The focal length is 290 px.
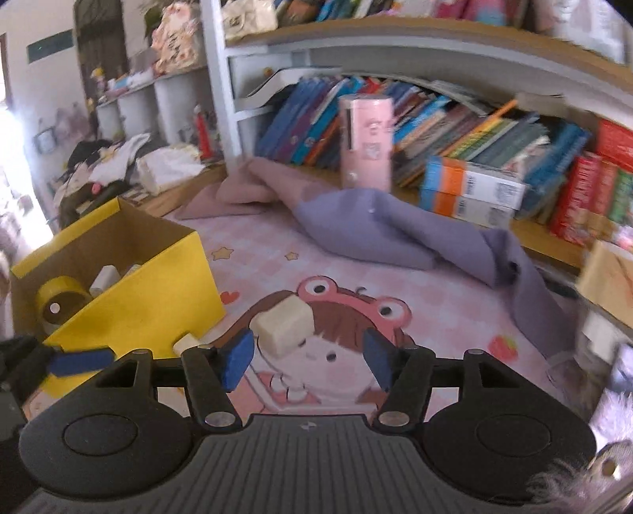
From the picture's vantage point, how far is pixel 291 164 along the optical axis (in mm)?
618

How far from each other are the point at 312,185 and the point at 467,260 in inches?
10.00

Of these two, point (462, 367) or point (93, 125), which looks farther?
point (93, 125)

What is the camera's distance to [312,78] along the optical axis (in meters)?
0.48

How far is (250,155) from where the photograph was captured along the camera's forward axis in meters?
0.66

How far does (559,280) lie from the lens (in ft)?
0.98

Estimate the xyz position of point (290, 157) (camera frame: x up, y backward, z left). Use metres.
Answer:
(0.229, -0.612, 0.036)

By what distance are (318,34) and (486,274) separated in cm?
46.5

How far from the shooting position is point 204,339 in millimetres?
314

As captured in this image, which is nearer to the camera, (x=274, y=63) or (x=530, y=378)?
(x=530, y=378)

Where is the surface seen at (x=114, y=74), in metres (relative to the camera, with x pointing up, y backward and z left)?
(1.203, -1.286, 1.230)

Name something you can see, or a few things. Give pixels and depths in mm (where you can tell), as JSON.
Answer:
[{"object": "yellow cardboard box", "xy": [150, 301], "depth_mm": 247}, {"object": "yellow tape roll", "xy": [63, 295]}, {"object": "cream block", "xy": [283, 326], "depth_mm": 274}, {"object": "purple cloth", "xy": [376, 229], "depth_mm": 382}, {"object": "pink cylinder", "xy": [366, 142], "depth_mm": 404}, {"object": "cream two-pronged plug", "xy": [186, 343]}]

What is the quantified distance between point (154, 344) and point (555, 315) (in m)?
0.46

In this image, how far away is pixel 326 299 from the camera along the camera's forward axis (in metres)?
0.35

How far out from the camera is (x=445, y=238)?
34.9cm

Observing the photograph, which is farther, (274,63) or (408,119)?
(274,63)

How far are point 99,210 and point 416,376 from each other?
46.7 cm

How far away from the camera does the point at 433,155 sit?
1.298 ft
